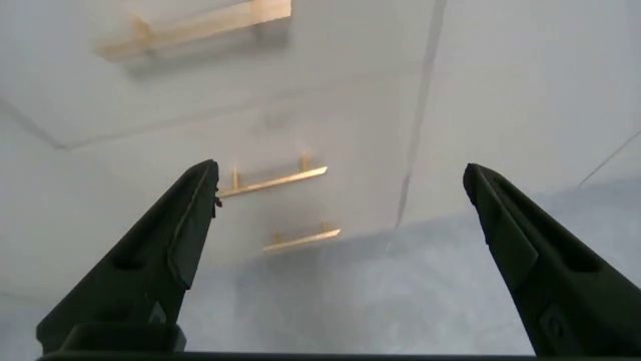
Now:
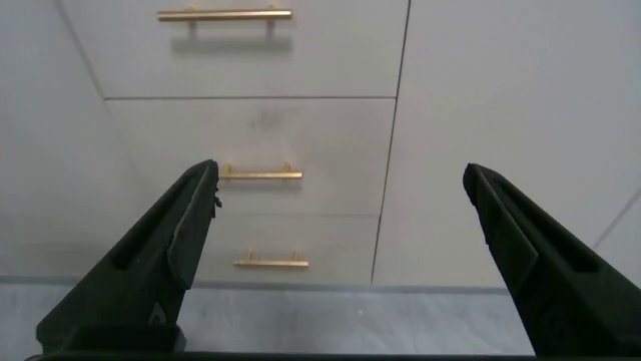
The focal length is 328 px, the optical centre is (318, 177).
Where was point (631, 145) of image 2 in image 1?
out of view
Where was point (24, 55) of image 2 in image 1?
out of view
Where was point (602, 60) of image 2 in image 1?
out of view
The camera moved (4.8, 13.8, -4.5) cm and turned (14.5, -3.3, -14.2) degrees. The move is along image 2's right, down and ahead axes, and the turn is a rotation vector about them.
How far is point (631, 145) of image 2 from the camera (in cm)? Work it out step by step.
Same point in image 1: out of view, so can't triangulate
Depth by eye: about 55.0 cm
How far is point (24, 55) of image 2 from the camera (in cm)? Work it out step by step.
Same point in image 1: out of view, so can't triangulate
Depth by eye: about 43.6 cm
